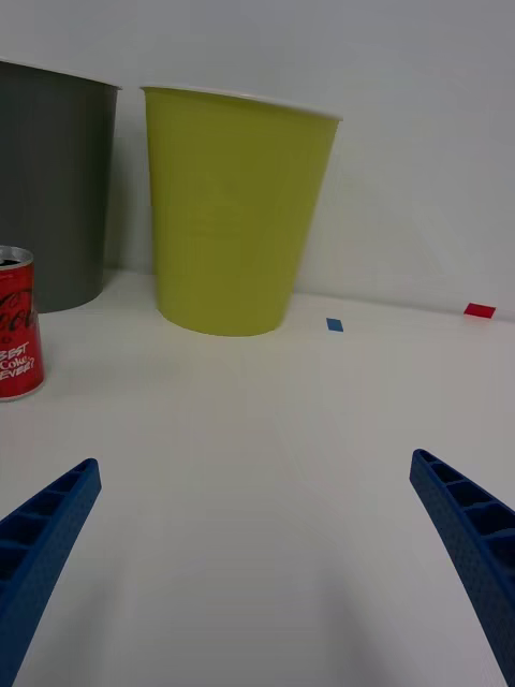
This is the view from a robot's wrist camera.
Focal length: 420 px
Along the viewing direction, how far away is the red can at (18, 323)?
Answer: approximately 0.291 metres
I'm trying to figure out if the spot at (61, 186) or the spot at (27, 487) is closer to the camera. Which?
Answer: the spot at (27, 487)
How far does the camera sit from the gray bin at (52, 184)?
Answer: approximately 0.396 metres
